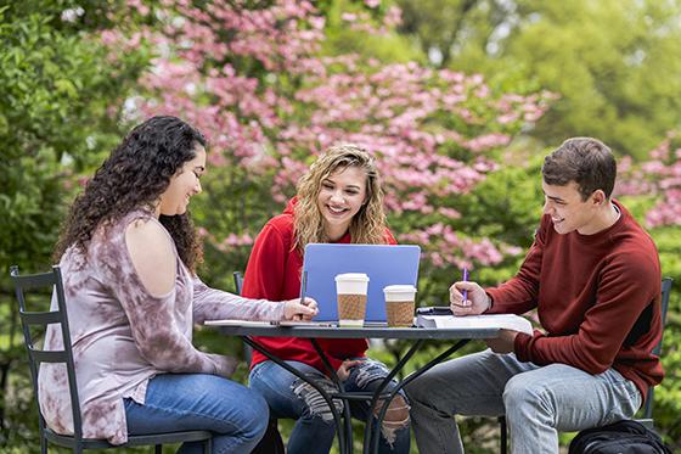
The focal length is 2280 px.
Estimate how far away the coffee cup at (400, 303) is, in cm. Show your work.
Endpoints: (400, 284), (400, 327)
Physical size ≈ 11.6 cm
Apparent size = 327 - 284 = 43 px
Distance = focal length · physical size / apparent size = 2280 · 11.6 / 43 = 615.1 cm
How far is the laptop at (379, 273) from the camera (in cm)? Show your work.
Endpoints: (304, 282), (417, 282)
Physical size ≈ 32.0 cm
Apparent size = 417 - 304 = 113 px
Distance = focal length · physical size / apparent size = 2280 · 32.0 / 113 = 645.7 cm
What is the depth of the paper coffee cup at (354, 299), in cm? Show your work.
Endpoints: (352, 272), (352, 326)
Physical size ≈ 14.6 cm
Apparent size = 326 - 272 = 54 px
Distance = focal length · physical size / apparent size = 2280 · 14.6 / 54 = 616.4 cm
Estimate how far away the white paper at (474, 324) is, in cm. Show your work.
Endpoints: (417, 318), (531, 324)
Physical size ≈ 32.6 cm
Apparent size = √((531 - 417)² + (324 - 318)²) = 114 px
Distance = focal length · physical size / apparent size = 2280 · 32.6 / 114 = 652.0 cm
